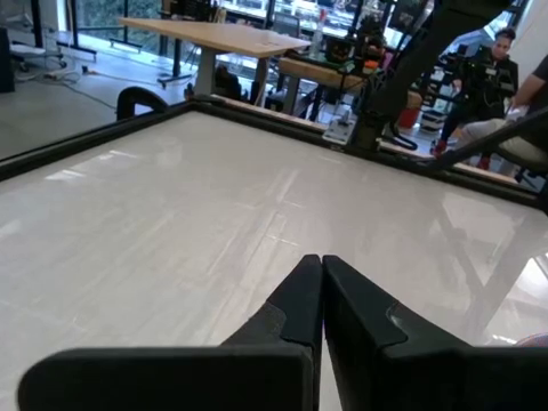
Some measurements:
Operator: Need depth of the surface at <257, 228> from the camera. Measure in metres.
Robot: Somewhere near 0.414 m.
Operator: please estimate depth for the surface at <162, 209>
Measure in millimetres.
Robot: Estimated at 407 mm.
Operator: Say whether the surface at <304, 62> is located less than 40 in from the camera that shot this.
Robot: No.
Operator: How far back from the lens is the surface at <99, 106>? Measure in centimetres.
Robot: Approximately 283.3 cm.
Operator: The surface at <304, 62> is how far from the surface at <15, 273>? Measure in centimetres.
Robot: roughly 192.5 cm
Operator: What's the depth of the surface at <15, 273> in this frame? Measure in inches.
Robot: It's 10.9 in away.
